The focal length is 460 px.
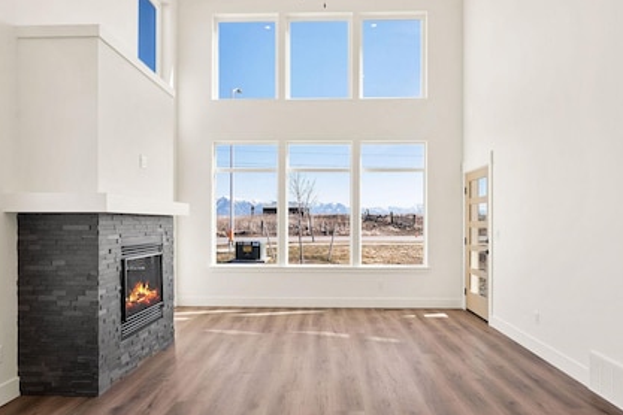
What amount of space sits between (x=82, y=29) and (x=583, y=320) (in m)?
4.42

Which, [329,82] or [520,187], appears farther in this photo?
[329,82]

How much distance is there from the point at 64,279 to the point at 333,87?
16.2ft

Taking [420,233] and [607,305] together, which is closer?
[607,305]

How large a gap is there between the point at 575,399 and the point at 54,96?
4.38 metres

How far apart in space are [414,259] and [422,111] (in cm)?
223

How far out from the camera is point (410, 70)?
23.3 ft

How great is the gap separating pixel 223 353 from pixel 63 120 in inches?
97.7

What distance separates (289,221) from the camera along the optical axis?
23.3ft

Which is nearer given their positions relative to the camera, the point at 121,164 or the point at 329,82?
the point at 121,164

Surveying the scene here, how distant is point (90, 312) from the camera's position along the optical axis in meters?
3.33

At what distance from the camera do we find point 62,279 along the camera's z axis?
3338 millimetres

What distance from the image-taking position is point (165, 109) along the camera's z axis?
4.84 metres

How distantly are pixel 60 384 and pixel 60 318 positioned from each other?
47 centimetres

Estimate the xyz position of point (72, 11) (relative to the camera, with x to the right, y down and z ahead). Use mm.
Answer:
(-2123, -1742, 4173)

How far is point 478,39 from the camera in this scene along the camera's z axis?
6.19 metres

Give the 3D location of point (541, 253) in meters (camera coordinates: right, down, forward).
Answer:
(2.19, 0.44, 4.33)

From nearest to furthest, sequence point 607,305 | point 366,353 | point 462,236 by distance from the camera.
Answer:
point 607,305 < point 366,353 < point 462,236

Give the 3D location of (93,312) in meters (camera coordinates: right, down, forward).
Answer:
(-1.58, 0.77, 3.33)

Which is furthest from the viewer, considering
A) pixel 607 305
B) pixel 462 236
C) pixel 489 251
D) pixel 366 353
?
pixel 462 236

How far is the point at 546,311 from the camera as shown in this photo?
422 cm

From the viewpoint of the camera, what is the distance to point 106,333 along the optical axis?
11.3 ft

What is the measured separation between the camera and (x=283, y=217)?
708cm
